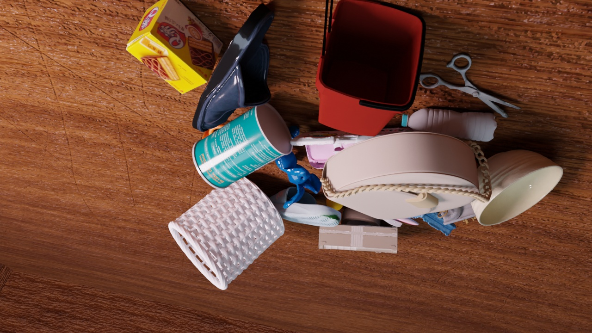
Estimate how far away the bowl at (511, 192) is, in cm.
71.2
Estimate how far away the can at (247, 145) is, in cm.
73.9
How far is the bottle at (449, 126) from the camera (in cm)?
66.2
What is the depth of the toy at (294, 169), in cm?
82.3
